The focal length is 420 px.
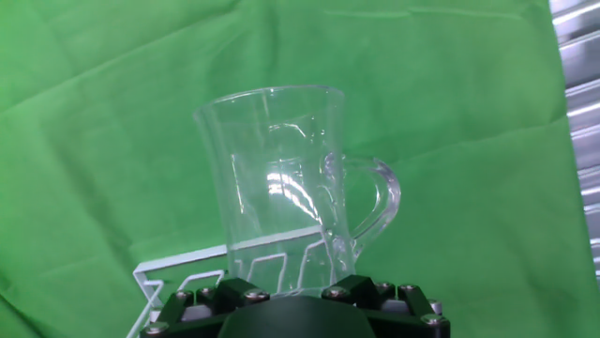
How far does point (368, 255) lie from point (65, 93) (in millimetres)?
336

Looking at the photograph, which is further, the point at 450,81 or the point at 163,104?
the point at 163,104

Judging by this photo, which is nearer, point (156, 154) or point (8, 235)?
point (156, 154)

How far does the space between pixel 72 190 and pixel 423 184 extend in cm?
35.8

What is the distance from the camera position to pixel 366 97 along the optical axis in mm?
365

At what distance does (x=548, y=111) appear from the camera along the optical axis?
13.69 inches

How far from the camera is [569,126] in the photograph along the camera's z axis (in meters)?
0.350

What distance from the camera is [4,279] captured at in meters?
0.507

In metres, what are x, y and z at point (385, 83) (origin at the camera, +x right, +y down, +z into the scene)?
(0.070, -0.069, 0.357)

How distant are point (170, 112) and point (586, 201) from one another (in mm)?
390

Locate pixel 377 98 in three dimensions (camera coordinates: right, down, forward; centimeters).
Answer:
(6.4, -5.8, 36.4)

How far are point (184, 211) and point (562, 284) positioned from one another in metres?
0.383

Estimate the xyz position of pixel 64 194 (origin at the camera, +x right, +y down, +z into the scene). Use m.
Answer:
(-0.253, 0.031, 0.452)

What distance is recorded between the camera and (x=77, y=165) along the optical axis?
435 mm

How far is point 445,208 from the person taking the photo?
40.3 cm

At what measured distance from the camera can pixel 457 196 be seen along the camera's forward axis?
15.57 inches

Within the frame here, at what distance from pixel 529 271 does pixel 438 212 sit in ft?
0.364

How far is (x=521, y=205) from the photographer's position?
0.388m

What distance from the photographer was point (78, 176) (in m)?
0.440

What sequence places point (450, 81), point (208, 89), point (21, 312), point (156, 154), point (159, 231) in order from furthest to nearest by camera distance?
point (21, 312) > point (159, 231) > point (156, 154) > point (208, 89) > point (450, 81)

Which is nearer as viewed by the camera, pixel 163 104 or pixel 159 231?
pixel 163 104

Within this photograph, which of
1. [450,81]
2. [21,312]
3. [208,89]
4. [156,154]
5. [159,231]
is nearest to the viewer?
[450,81]

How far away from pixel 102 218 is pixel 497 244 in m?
0.407
